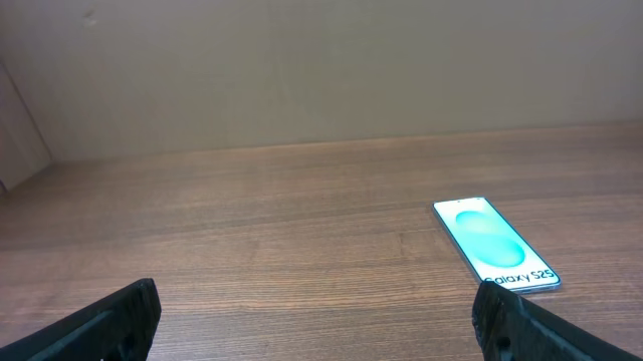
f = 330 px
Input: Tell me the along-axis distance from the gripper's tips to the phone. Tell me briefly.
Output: Approximately 187 millimetres.
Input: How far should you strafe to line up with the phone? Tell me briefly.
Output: 179 millimetres right, approximately.
